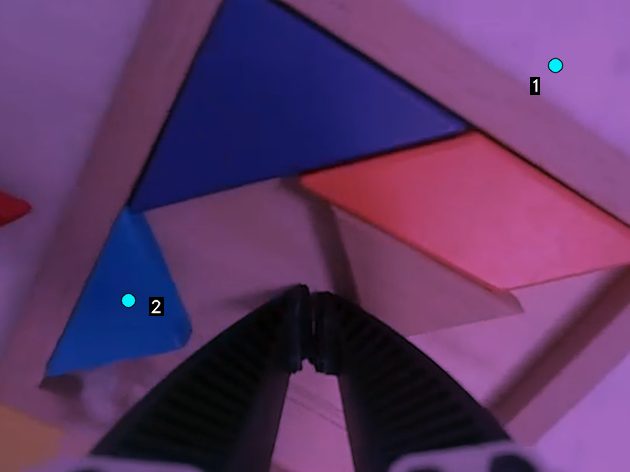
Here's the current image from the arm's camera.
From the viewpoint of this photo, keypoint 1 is 9.5cm away.
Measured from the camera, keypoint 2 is 12.1cm away.
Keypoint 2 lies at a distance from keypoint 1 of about 10.1cm.
